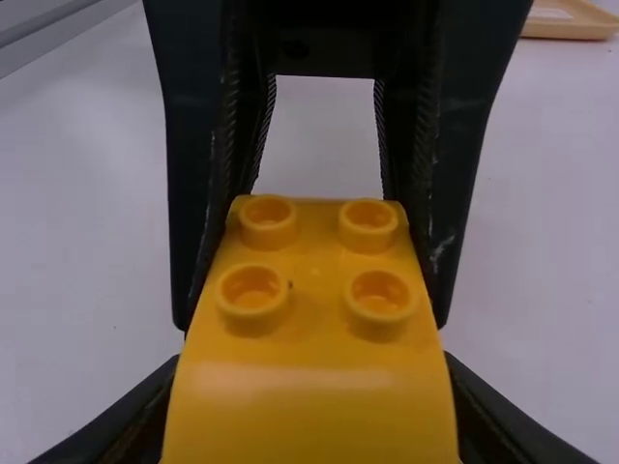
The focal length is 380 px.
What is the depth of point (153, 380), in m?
0.070
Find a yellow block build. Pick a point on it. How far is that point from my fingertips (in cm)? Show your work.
Where the fingertips would meet: at (313, 375), depth ≈ 9.5 cm
Yellow block build: at (312, 362), depth ≈ 4.7 cm
Forward = object depth - fingertip depth = 4.7 - 9.5 = -4.8 cm
Right of the fingertips ≈ 0.0 cm
Down from the fingertips ≈ -1.9 cm
Total distance = sqrt(forward^2 + right^2 + down^2) = sqrt((-4.8)^2 + 0.0^2 + (-1.9)^2) = 5.2 cm
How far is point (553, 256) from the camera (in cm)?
14.8
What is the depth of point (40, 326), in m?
0.119
